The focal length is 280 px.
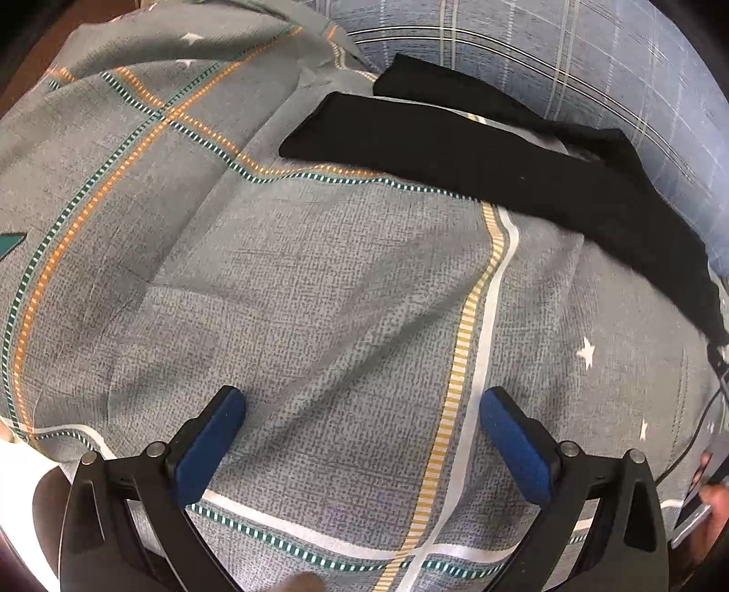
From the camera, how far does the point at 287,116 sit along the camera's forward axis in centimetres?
15.1

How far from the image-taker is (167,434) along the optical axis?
84 mm

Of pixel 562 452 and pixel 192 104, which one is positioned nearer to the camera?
pixel 562 452

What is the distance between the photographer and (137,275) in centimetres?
9.8

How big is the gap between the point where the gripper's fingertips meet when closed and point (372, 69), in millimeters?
289

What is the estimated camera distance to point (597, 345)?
92mm

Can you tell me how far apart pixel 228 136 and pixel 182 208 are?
0.06m

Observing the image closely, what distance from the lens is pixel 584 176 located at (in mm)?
150

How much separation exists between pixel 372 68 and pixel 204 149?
20.0 centimetres

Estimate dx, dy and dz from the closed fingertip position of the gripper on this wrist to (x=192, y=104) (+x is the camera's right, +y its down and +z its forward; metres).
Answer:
(-0.113, -0.171, -0.004)

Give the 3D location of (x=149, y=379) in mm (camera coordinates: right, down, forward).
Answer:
(-87, 30, 89)

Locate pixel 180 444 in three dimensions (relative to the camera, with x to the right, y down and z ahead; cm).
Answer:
(-5.2, 3.9, 6.2)

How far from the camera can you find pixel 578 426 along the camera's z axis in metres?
0.08

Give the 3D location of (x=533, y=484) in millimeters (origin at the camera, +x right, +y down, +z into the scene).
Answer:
(47, 49, 56)

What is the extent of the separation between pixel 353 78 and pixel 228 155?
5.90 inches

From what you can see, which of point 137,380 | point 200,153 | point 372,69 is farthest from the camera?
point 372,69

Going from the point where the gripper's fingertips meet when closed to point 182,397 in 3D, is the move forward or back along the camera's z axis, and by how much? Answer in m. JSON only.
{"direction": "back", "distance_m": 0.040}

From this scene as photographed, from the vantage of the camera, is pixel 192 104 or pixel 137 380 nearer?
pixel 137 380

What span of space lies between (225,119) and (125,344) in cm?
15.0

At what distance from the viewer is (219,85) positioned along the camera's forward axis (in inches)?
5.53

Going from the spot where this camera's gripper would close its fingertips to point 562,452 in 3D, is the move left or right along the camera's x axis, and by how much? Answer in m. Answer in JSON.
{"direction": "right", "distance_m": 0.056}

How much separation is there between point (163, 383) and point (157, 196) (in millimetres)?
95

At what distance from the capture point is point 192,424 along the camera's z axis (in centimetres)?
7.1

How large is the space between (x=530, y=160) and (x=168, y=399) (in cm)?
24.7

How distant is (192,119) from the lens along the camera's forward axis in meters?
0.13

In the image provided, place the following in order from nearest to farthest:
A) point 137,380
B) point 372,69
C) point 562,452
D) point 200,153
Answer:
point 562,452, point 137,380, point 200,153, point 372,69

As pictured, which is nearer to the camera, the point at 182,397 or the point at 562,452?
the point at 562,452
